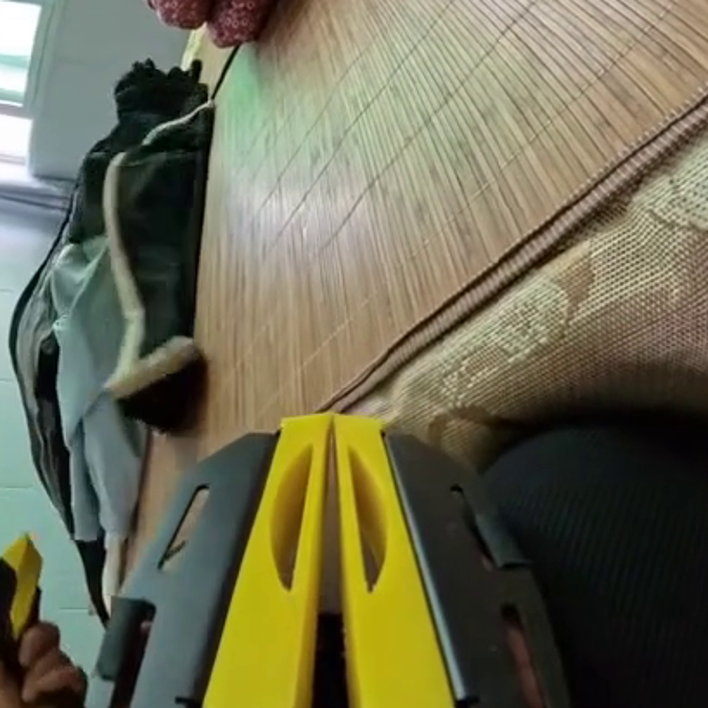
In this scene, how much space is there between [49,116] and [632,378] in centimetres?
327.9

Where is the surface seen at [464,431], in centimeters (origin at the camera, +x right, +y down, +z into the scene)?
(4.9, 3.3, 20.7)

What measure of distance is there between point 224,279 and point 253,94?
0.297 meters

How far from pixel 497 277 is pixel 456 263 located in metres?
0.030

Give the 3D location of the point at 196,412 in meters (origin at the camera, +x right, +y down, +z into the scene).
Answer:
(-0.185, 0.065, 0.545)

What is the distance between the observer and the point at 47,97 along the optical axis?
230.7 centimetres

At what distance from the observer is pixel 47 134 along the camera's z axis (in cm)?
248.7

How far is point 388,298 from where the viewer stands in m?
0.258

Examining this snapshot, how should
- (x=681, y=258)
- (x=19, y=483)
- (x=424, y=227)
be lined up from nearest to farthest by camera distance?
1. (x=681, y=258)
2. (x=424, y=227)
3. (x=19, y=483)

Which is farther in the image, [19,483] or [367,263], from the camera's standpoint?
[19,483]

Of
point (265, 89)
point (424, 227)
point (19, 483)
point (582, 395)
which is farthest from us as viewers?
point (19, 483)

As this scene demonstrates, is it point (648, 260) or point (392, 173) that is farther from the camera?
point (392, 173)

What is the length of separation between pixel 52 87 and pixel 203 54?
179.9cm

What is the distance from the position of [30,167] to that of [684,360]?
138.55 inches

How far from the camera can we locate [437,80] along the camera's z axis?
0.872 ft

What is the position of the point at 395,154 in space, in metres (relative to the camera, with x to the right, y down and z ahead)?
(0.025, -0.121, 0.283)

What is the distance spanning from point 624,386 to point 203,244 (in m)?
0.646

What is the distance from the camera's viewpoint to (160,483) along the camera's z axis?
2.226 ft

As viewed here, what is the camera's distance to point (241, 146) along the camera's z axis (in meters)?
0.629

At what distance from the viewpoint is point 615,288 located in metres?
0.153

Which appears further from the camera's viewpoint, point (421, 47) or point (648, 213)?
point (421, 47)

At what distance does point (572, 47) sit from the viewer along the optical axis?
0.593 feet

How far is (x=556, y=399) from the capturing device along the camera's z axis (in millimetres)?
179
